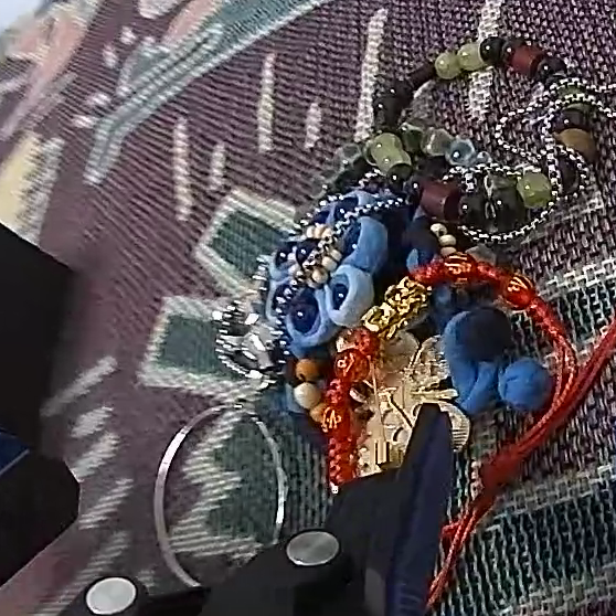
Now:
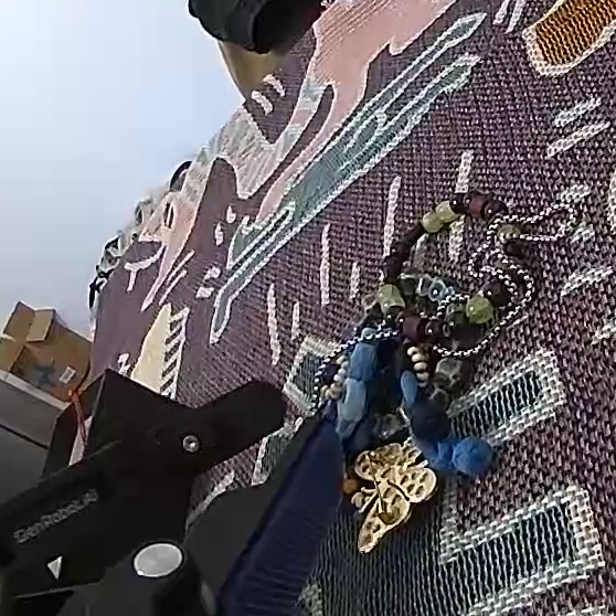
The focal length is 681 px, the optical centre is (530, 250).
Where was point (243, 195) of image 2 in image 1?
[148, 14]
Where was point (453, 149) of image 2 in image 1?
out of view
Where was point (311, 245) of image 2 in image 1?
[246, 76]
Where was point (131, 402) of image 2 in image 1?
out of view
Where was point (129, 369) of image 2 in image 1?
out of view
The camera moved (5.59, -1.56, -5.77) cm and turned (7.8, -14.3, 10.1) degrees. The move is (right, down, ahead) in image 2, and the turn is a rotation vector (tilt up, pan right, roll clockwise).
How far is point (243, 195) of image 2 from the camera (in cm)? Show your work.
In image 1: (148, 14)
Lens distortion: too large to triangulate
Depth: about 46.2 cm
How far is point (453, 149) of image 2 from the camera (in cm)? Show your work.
In image 1: out of view, so can't triangulate
Depth: about 28.8 cm
